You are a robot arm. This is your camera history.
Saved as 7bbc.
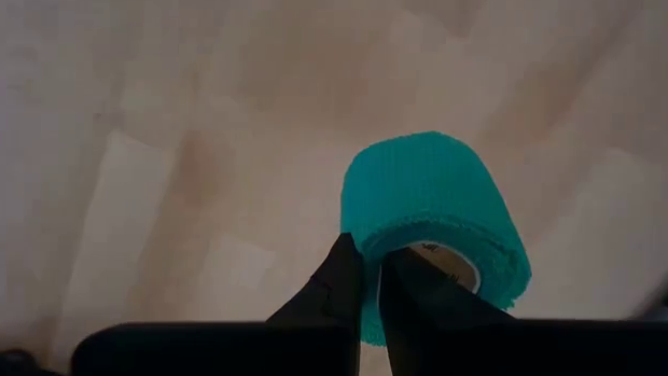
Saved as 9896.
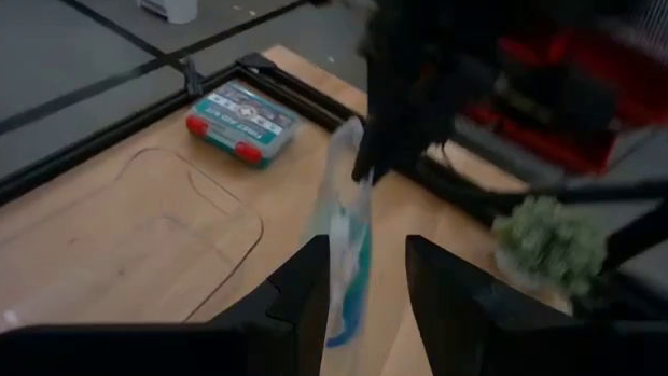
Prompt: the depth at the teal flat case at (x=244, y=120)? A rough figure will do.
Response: 55cm

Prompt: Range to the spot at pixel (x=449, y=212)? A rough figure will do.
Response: 62cm

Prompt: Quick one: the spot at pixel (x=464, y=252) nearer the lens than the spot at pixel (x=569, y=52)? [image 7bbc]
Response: yes

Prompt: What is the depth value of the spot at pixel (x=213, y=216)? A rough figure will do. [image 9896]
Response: 48cm

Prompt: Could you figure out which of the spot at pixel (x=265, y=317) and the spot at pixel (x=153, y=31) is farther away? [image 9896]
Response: the spot at pixel (x=153, y=31)

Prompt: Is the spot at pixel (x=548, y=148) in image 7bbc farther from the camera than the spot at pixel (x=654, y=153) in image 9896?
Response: no

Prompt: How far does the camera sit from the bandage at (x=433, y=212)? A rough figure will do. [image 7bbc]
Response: 9cm

